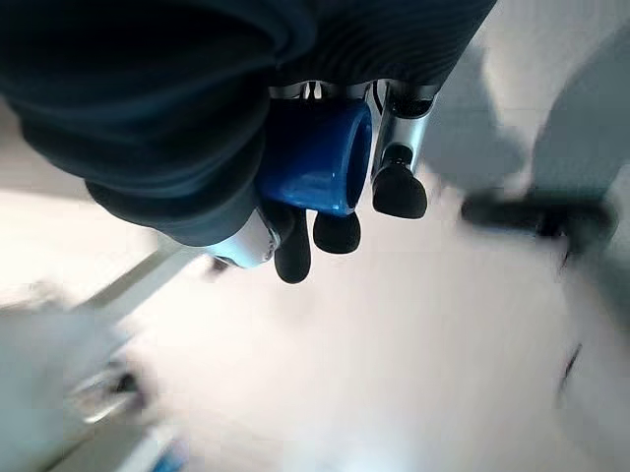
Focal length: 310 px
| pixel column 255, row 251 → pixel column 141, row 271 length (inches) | 15.2 |
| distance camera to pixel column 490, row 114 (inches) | 15.8 |
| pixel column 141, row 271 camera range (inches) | 16.8 |
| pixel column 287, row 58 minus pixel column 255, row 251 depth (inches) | -1.4 |
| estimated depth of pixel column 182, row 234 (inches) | 3.2 |
